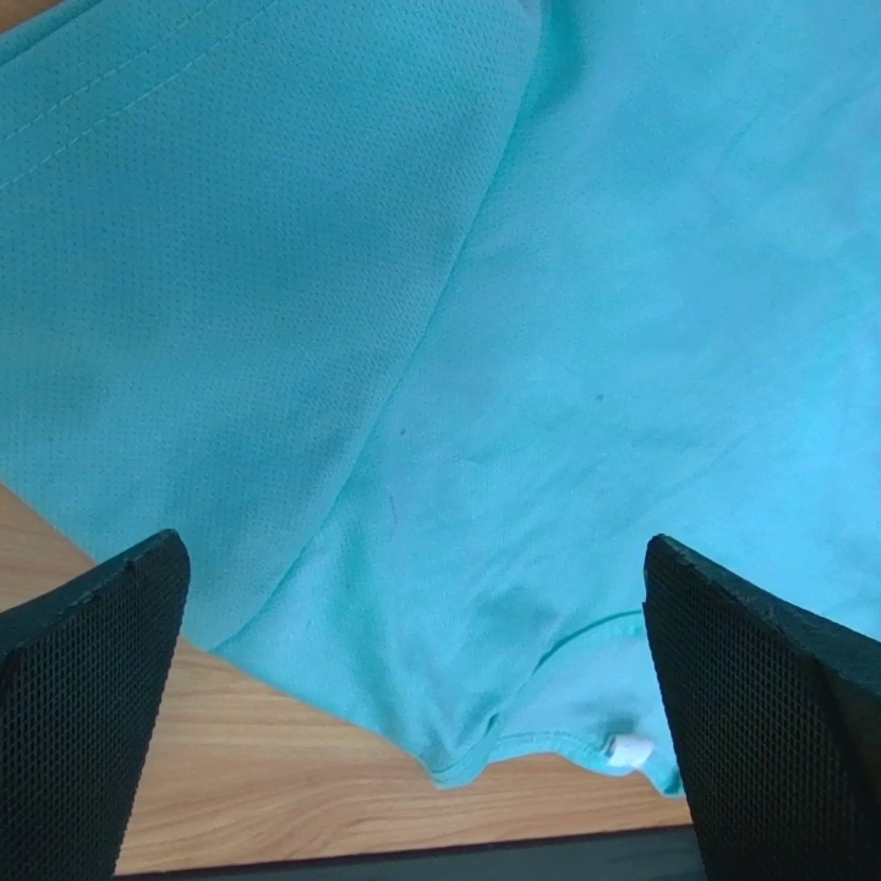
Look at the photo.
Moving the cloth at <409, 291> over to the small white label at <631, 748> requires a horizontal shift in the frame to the right.
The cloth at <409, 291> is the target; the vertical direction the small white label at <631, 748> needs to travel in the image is up.
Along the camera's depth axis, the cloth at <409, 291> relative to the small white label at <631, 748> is closer.
